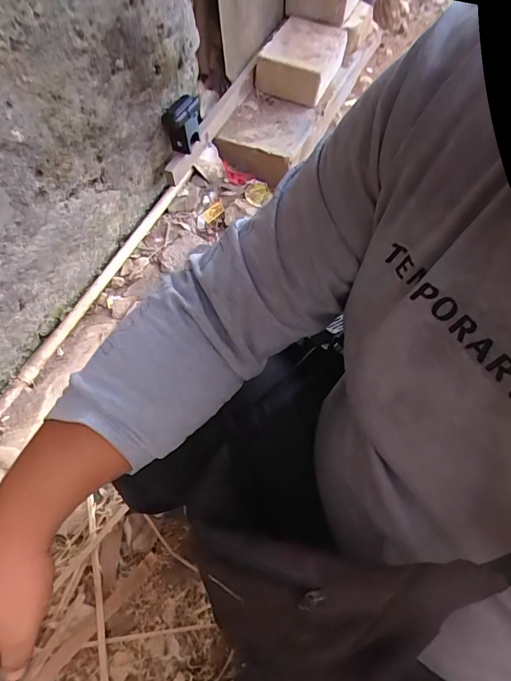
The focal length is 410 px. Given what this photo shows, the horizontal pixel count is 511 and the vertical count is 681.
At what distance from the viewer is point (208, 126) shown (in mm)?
1147

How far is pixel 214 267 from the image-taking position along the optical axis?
33.4 cm

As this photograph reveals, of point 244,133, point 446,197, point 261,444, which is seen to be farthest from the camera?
point 244,133

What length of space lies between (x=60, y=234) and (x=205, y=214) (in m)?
0.426

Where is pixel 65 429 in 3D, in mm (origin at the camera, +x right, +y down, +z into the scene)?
(-141, 66, 309)

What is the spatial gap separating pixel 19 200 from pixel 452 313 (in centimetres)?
72.6

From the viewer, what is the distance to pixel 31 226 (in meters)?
0.746

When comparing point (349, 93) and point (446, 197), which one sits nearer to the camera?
point (446, 197)

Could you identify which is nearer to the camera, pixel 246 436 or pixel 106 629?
pixel 246 436

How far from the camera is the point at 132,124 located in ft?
3.030

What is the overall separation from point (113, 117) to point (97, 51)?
114 mm

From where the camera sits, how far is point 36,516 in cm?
30.7

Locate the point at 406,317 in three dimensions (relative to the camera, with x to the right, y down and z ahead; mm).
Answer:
(93, -14, 253)

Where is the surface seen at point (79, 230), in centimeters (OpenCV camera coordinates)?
(-36.8, -23.1, 86.5)

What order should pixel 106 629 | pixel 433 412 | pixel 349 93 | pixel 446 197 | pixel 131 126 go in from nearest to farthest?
pixel 446 197 → pixel 433 412 → pixel 106 629 → pixel 131 126 → pixel 349 93

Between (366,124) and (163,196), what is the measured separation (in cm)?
93.7

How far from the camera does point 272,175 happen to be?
1.207 m

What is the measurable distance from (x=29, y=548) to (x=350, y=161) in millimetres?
353

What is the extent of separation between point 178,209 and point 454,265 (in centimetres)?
99.7

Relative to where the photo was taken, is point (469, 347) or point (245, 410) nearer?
point (469, 347)

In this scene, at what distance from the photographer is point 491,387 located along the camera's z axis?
22.6 centimetres

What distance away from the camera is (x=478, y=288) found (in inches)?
8.71

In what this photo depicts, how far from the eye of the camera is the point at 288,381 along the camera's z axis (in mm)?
426
